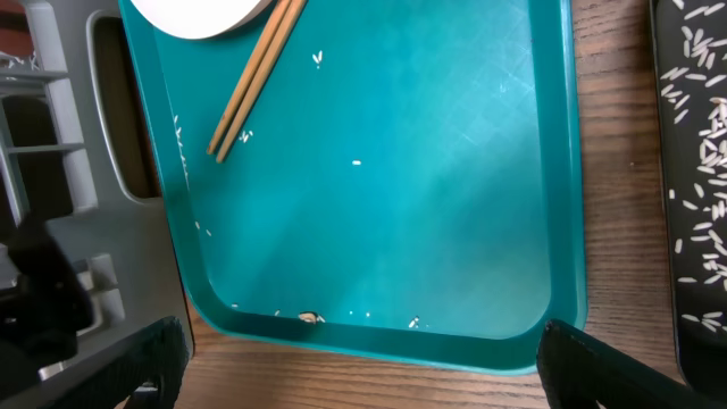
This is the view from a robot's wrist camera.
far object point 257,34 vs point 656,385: Point 257,34
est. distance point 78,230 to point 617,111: 35.3 centimeters
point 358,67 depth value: 22.2 centimeters
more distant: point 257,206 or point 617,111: Point 257,206
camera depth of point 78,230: 27.4 centimeters
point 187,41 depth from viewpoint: 28.0 centimeters
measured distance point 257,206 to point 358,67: 12.8 centimeters
